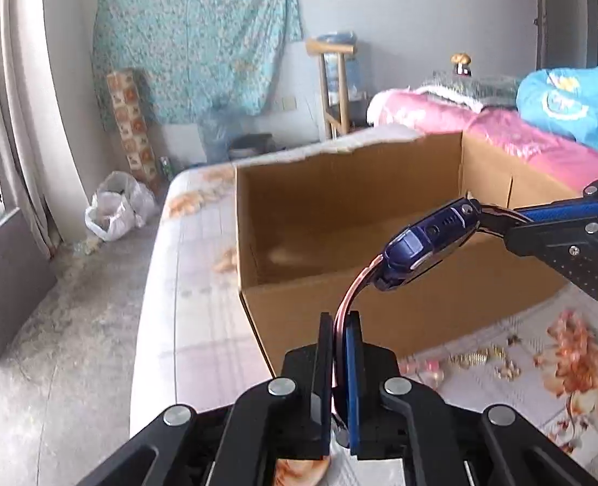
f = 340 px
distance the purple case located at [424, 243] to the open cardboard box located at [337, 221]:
30.9 cm
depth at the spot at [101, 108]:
174.1 cm
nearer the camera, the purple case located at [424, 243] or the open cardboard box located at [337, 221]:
the purple case
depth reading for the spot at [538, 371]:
21.0 cm
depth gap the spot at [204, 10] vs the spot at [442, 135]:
125.2 cm
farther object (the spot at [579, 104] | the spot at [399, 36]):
the spot at [399, 36]
